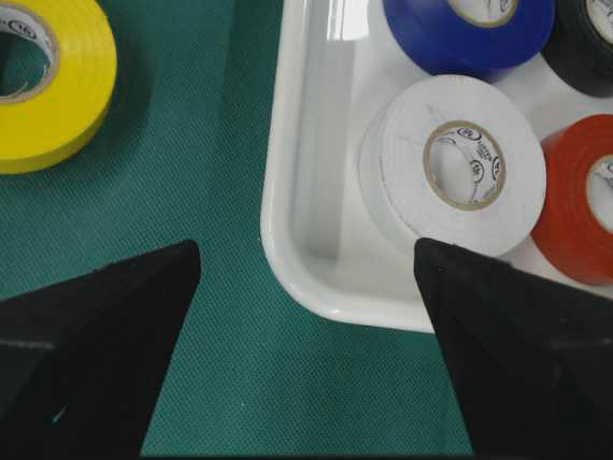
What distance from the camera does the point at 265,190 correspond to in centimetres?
22.7

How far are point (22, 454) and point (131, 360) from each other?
0.143 ft

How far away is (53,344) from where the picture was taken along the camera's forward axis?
3.54 inches

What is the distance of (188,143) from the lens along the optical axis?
26.3 cm

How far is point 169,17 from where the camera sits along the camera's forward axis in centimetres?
27.2

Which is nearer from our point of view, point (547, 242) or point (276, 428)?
point (276, 428)

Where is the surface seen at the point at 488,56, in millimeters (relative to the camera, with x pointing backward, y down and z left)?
(-286, -71, -75)

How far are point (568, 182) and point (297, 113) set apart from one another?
0.414 ft

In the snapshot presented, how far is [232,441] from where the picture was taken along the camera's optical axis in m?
0.245

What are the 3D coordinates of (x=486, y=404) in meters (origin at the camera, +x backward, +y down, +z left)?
(-0.119, 0.030, -0.031)

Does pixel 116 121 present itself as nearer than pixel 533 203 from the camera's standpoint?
Yes

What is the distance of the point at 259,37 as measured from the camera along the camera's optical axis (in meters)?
0.282

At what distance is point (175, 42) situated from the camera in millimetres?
270

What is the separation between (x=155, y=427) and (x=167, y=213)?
7.5cm

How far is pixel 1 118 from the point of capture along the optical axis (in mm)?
227

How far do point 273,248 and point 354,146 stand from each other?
78 millimetres

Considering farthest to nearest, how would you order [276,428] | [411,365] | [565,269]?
[565,269], [411,365], [276,428]

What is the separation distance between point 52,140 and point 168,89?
5.2 centimetres

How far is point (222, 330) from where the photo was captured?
9.91 inches

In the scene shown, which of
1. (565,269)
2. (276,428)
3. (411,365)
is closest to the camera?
(276,428)

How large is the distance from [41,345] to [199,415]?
0.162 meters

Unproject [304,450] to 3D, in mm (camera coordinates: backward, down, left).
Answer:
(-252, 80, 1)

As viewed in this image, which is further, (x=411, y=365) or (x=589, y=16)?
(x=589, y=16)
